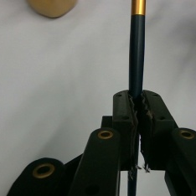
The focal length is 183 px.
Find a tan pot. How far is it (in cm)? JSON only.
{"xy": [51, 8], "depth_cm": 25.9}
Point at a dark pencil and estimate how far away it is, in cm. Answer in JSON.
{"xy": [136, 46], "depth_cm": 8.5}
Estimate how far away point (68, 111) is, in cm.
21.7
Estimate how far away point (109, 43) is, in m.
0.28
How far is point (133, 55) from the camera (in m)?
0.09
